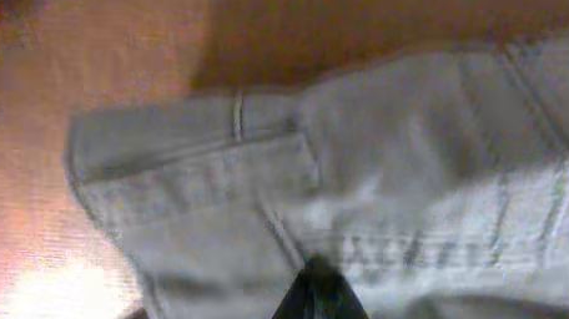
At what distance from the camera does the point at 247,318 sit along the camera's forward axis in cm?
14.0

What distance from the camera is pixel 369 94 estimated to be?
0.121 meters

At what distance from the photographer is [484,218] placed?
0.407 ft

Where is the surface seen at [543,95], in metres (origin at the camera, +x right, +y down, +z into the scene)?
(0.080, -0.020, 0.118)

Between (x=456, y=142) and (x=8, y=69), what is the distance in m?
0.133

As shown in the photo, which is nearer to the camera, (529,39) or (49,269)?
(529,39)

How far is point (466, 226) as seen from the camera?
125mm

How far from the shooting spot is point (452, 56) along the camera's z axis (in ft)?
0.376

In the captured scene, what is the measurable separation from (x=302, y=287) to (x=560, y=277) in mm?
102

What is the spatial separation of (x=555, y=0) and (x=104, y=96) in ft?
0.432

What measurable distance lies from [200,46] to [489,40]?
0.083 m

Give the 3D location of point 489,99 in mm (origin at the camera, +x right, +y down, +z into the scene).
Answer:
(64, -19, 119)

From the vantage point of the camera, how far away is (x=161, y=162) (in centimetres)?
13.0

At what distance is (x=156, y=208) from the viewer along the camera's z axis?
0.134m

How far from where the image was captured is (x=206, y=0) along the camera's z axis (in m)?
0.113

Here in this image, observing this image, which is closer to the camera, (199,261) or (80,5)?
(80,5)

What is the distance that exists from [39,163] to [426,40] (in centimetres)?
11.9

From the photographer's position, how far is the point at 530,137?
11.9cm

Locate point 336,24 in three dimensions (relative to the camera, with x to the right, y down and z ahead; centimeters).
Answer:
(1.5, -3.8, 11.2)

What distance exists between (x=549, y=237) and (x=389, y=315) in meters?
0.059
